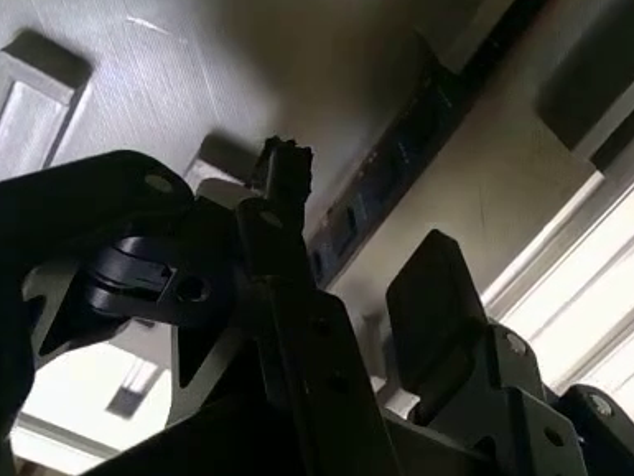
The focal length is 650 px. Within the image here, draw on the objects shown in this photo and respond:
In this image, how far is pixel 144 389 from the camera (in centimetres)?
21.3

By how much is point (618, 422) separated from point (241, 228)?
2.74 inches

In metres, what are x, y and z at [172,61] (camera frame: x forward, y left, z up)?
(0.151, 0.033, 0.041)

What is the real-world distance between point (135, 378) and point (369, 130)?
0.11 m

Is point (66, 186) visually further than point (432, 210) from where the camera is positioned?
No

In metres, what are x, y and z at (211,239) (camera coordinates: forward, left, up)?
(0.105, 0.017, 0.000)

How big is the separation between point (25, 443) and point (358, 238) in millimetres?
151

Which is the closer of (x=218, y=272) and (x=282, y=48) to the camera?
(x=218, y=272)

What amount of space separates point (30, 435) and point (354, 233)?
0.14 m

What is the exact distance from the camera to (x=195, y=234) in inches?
4.07

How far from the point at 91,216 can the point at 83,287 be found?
0.01 meters

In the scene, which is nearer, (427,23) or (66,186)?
(66,186)

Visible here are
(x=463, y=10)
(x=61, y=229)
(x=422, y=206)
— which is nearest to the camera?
(x=61, y=229)

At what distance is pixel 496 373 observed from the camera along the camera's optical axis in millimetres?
107

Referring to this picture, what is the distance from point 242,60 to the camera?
15.1 cm

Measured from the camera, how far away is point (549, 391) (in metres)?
0.11

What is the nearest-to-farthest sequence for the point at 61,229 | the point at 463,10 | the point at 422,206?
the point at 61,229 → the point at 463,10 → the point at 422,206

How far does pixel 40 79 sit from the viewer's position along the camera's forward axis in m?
0.14

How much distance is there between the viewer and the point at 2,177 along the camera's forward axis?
158 millimetres

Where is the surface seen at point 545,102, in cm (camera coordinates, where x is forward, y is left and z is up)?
(15.7, -5.6, 3.3)

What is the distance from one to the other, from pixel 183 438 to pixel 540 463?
1.76 inches

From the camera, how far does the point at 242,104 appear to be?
0.514 feet

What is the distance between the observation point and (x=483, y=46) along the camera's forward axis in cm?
13.2
